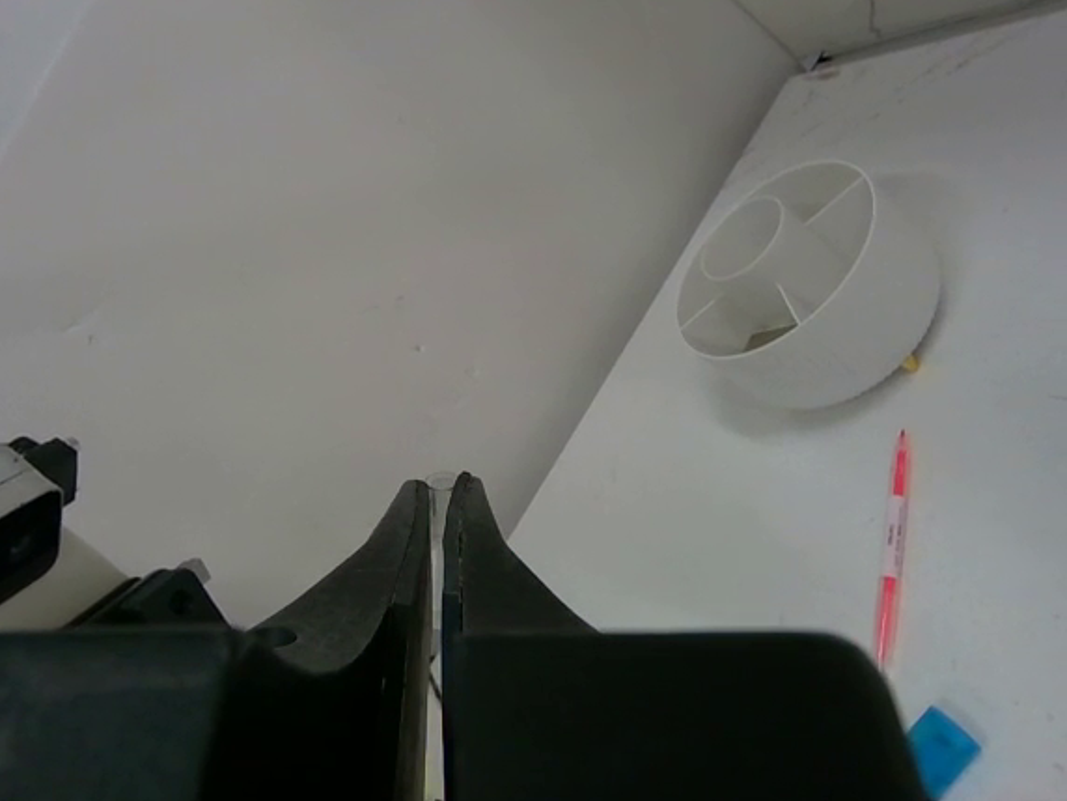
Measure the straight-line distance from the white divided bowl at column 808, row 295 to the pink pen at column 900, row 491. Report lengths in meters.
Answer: 0.126m.
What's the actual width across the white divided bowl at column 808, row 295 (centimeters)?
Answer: 13.3cm.
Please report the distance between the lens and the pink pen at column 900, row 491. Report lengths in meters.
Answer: 0.419m.
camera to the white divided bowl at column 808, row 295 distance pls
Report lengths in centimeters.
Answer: 44.5cm.
